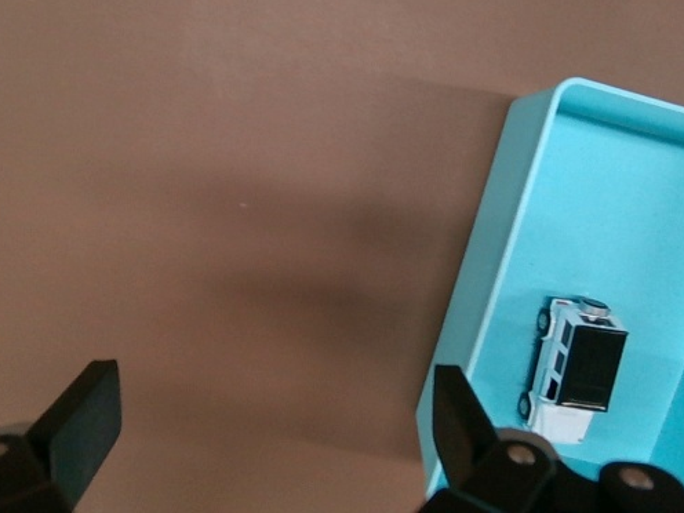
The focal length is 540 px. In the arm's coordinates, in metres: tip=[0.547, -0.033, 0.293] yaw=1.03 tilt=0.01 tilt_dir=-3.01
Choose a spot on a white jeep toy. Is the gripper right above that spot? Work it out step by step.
White jeep toy: pixel (575, 368)
Going straight down, the gripper lands at: (301, 216)
Gap right in the picture ≈ 0.217 m
Gap up in the picture ≈ -0.119 m
Picture right, in the arm's axes = (cos(yaw), sin(yaw)) = (cos(1.03), sin(1.03)) = (0.515, 0.857)
Picture up, in the arm's axes = (-sin(yaw), cos(yaw)) = (-0.857, 0.515)
Move = gap right × picture right + gap up × picture up = 0.217 × (0.515, 0.857) + (-0.119) × (-0.857, 0.515) = (0.214, 0.125) m
Goal = tip + move = (0.547, -0.033) + (0.214, 0.125) = (0.761, 0.092) m
Length of the move = √(0.214² + 0.125²) = 0.248 m
Lined up (within 0.02 m)? 0.248 ≥ 0.02, so no
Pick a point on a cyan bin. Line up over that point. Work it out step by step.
Cyan bin: pixel (479, 266)
Going straight down, the gripper lands at: (301, 216)
Gap right in the picture ≈ 0.136 m
Gap up in the picture ≈ -0.033 m
Picture right, in the arm's axes = (cos(yaw), sin(yaw)) = (cos(1.03), sin(1.03)) = (0.515, 0.857)
Picture up, in the arm's axes = (-sin(yaw), cos(yaw)) = (-0.857, 0.515)
Move = gap right × picture right + gap up × picture up = 0.136 × (0.515, 0.857) + (-0.033) × (-0.857, 0.515) = (0.098, 0.100) m
Goal = tip + move = (0.547, -0.033) + (0.098, 0.100) = (0.645, 0.067) m
Length of the move = √(0.098² + 0.100²) = 0.140 m
Already lined up (within 0.02 m)? 0.140 ≥ 0.02, so no
